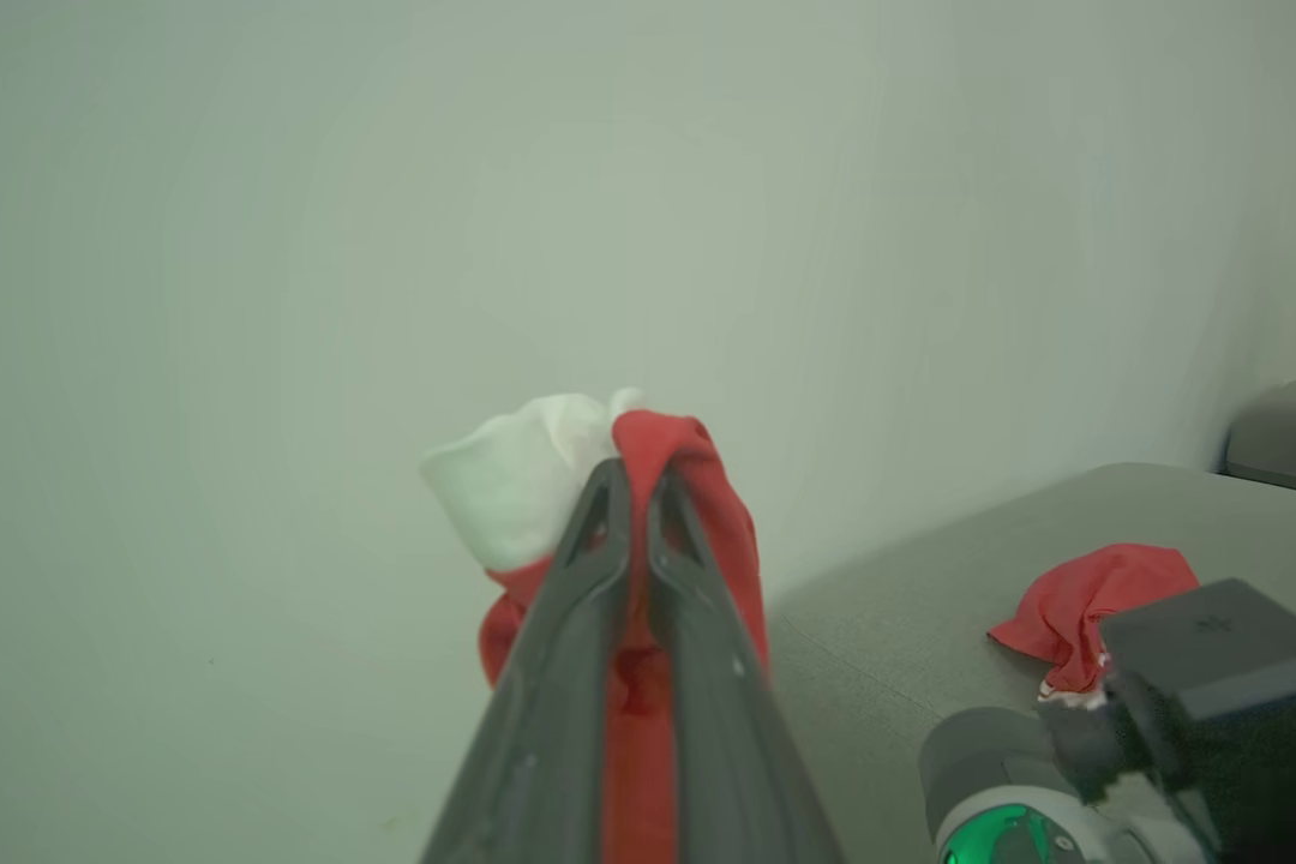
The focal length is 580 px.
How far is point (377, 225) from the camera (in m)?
0.415
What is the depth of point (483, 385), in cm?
49.1
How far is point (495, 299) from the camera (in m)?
0.475
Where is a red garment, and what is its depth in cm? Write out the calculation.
Location: (1095, 595)
Endpoints: (1041, 660), (1152, 546)
Span in the image = √((1152 - 1041)² + (660 - 546)²) = 159 px
True span ≈ 13.9 cm
Distance from the camera = focal length × true span / span in the image = 580 × 13.9 / 159 = 50.7 cm
